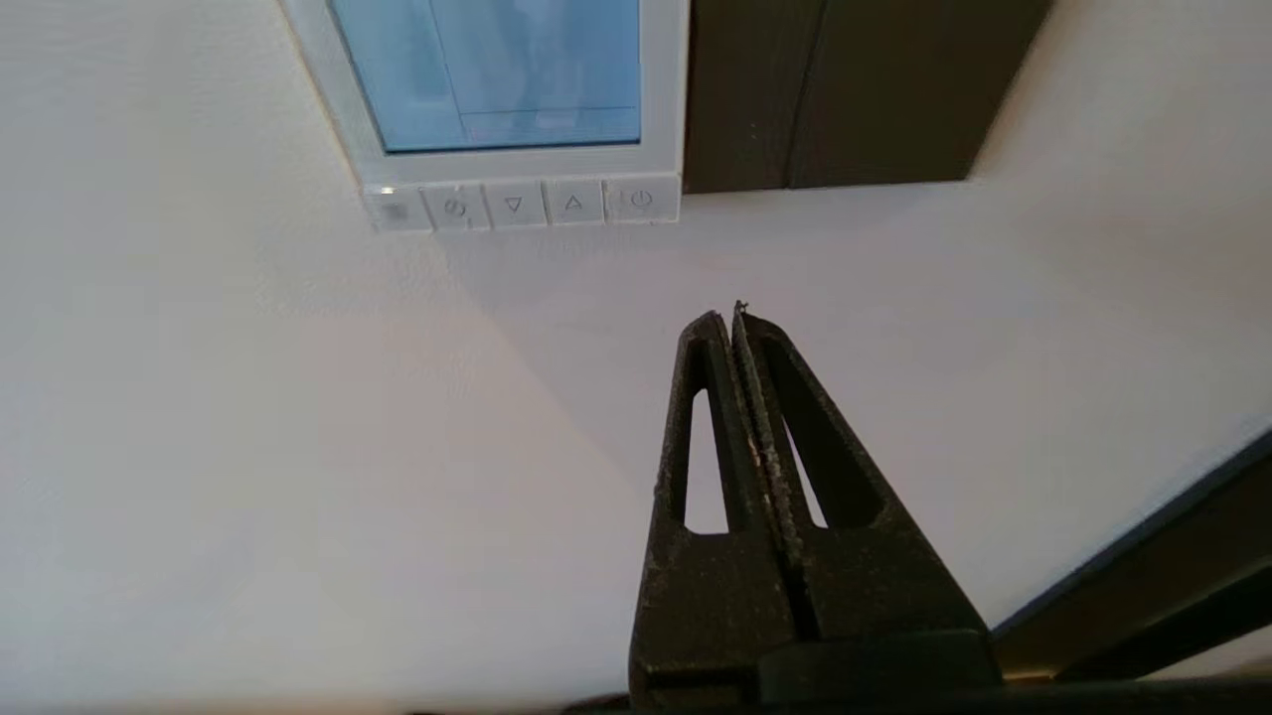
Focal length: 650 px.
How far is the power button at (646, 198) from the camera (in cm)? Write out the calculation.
Physical size: about 1.9 cm
Edges: (605, 198), (679, 198)
Size in pixels = 679 - 605 = 74 px
Depth = focal length * physical size / size in pixels = 650 * 1.9 / 74 = 16.7 cm
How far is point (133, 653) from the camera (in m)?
0.46
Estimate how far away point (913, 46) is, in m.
0.14
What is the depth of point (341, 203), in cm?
18.3
